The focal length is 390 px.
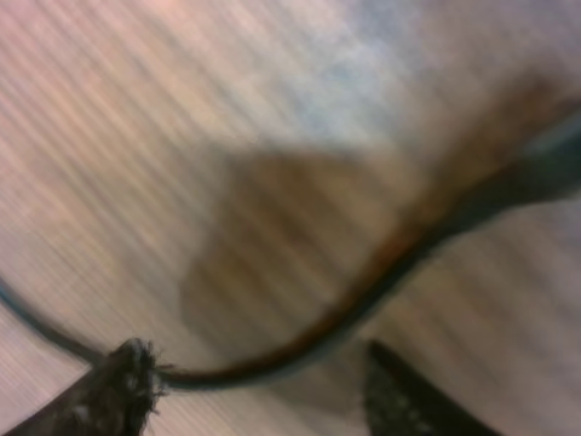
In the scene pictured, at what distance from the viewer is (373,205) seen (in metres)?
0.089

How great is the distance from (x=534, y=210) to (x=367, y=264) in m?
0.036

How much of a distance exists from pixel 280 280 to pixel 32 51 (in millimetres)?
90

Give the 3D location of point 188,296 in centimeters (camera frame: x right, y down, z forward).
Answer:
(-3.1, 2.4, 11.7)

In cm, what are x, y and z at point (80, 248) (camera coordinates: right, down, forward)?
(-6.8, 1.0, 12.3)

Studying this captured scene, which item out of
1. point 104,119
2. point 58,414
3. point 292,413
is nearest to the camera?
point 58,414

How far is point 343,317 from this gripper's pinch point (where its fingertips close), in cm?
2.4

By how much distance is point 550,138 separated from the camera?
0.075 m

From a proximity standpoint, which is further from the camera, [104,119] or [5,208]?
[5,208]

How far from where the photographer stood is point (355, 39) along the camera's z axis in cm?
7.7

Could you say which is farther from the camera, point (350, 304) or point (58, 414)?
point (350, 304)

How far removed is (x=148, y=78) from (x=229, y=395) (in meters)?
0.101

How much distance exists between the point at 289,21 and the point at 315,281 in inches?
2.40

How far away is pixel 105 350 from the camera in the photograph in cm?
14.1

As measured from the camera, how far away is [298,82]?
0.274 ft

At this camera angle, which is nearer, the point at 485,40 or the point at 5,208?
the point at 485,40

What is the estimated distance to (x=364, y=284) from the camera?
9.8 cm

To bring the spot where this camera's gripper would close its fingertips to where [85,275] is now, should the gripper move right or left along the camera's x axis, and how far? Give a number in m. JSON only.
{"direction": "left", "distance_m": 0.062}

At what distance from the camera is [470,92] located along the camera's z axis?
2.97 inches

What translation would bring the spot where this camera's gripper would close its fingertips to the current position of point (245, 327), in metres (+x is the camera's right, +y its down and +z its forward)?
(-0.007, -0.002, 0.021)

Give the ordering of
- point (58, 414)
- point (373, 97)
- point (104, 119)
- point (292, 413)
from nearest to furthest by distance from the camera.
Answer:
point (58, 414) < point (373, 97) < point (104, 119) < point (292, 413)

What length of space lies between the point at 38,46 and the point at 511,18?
10.8cm

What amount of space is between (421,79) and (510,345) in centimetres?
6.4

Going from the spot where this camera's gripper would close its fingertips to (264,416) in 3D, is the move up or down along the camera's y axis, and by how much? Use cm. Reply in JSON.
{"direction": "down", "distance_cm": 3.1}

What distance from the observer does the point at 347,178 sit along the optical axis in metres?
0.089

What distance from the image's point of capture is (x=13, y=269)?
0.453 feet

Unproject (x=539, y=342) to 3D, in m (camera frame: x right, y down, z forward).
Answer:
(0.056, 0.028, 0.091)
